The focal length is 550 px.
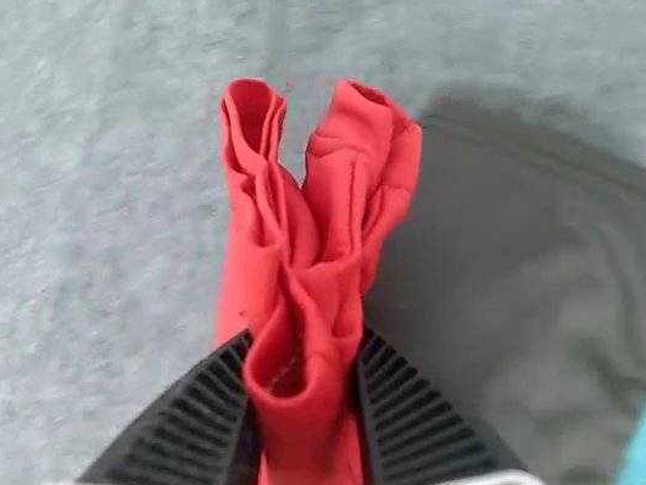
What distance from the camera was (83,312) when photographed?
0.320m

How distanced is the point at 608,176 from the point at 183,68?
0.222 m

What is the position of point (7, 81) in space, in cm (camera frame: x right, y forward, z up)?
(-18.0, 32.1, 9.2)

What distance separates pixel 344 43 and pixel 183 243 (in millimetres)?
136

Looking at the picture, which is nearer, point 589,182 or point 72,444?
point 589,182

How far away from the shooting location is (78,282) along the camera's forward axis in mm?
319

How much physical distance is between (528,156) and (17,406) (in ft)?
1.046

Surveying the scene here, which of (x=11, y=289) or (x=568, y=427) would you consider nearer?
(x=568, y=427)

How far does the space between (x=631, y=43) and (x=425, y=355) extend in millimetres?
175

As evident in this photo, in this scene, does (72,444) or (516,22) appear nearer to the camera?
(516,22)

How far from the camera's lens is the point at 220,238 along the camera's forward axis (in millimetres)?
298

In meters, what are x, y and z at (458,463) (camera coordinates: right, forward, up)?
(0.021, 0.086, -0.034)

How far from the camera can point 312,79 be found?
0.283m

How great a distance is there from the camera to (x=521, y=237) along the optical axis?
26.1 centimetres

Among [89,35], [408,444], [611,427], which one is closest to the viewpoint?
[408,444]

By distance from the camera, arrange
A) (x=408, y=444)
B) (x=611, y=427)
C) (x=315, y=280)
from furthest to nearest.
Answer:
(x=611, y=427), (x=315, y=280), (x=408, y=444)

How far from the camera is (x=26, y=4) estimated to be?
31.5cm

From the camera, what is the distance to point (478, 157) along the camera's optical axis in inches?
10.50

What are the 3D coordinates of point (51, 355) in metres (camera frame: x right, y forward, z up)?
(-0.156, 0.326, -0.065)

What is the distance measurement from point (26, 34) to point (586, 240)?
0.318 meters

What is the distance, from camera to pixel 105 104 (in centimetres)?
30.8

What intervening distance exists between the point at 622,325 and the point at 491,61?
0.138 m

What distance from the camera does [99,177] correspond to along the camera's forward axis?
31.2 cm
